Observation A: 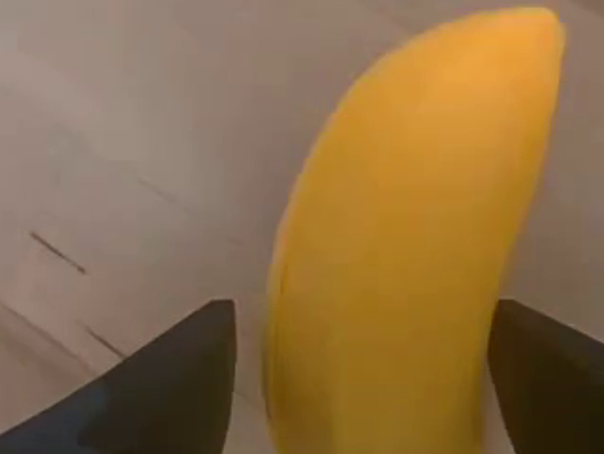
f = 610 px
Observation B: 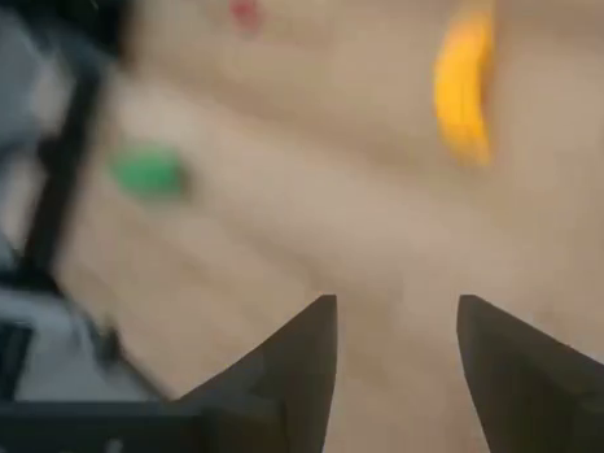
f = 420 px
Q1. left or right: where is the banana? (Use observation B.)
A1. right

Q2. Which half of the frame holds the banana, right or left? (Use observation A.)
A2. right

